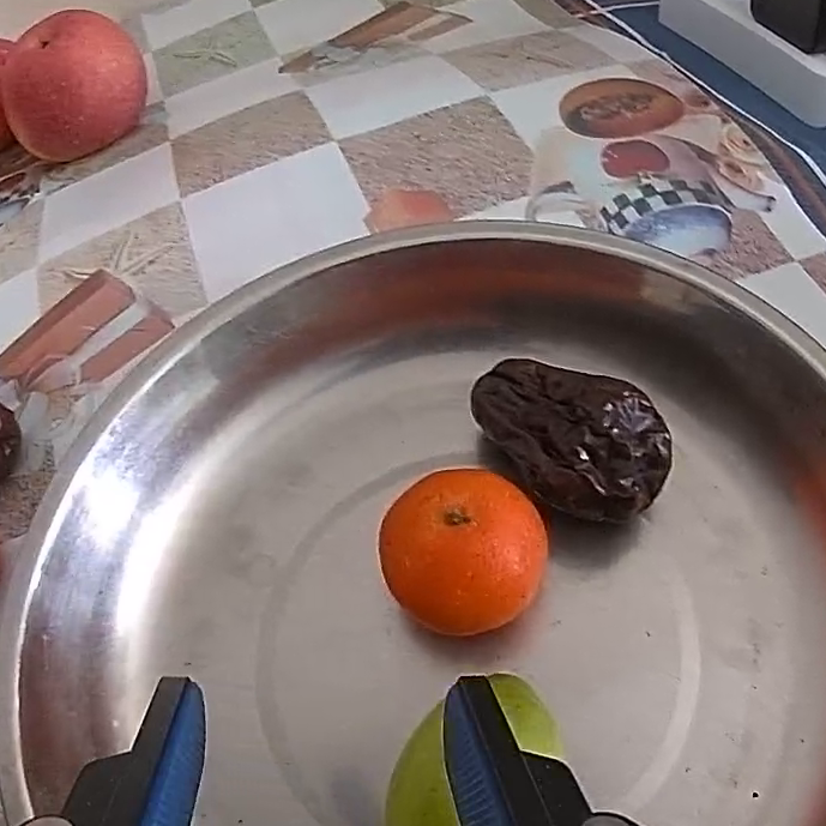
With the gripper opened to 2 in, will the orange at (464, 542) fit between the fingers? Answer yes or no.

yes

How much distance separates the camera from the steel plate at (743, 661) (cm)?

15.7 cm or so.

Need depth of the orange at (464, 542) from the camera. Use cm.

The depth is 15.6 cm.

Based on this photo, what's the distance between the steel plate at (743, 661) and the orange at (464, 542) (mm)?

79 mm or so.

